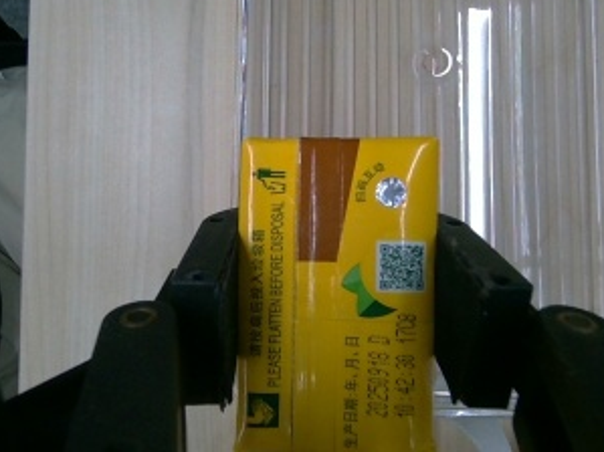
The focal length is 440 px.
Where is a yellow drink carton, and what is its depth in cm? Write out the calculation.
Position in the image: (338, 200)
Opposite edges: (241, 293), (431, 296)
Apparent size = √((431 - 241)² + (296 - 293)²) = 190 px
True size ≈ 3.2 cm
Depth = focal length · true size / apparent size = 440 · 3.2 / 190 = 7.4 cm
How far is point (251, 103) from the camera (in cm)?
20.5
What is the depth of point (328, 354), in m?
0.07
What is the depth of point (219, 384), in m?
0.07
